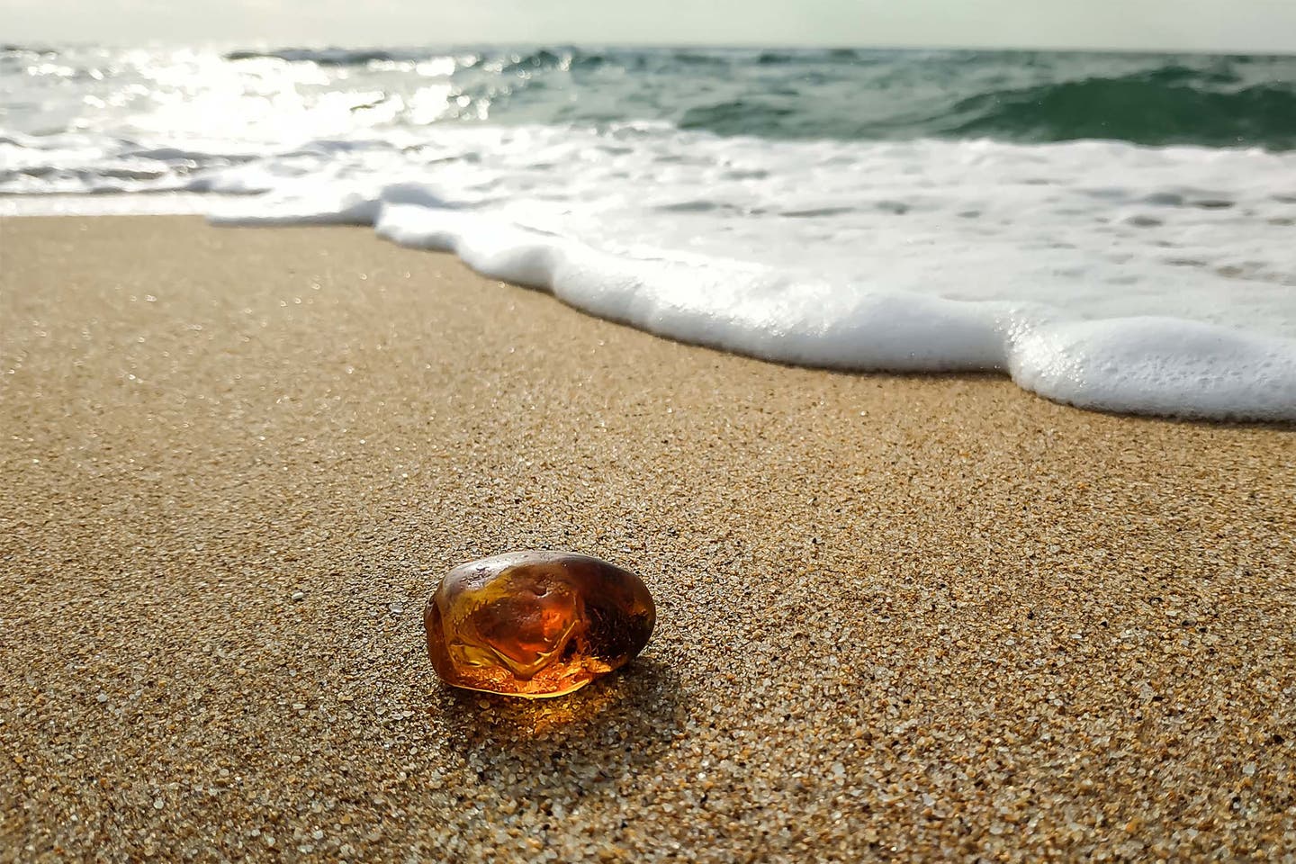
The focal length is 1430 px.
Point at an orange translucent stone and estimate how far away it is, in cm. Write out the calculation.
Position in the image: (536, 622)
Opposite edges: (427, 633), (656, 612)
Apparent span = sqrt((656 - 427)^2 + (633 - 612)^2) = 230 px
Real span: about 3.8 cm
Depth = focal length * real span / apparent span = 1430 * 3.8 / 230 = 23.6 cm
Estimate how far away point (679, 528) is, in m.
0.304
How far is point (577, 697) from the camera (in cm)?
24.3
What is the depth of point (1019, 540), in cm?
29.5
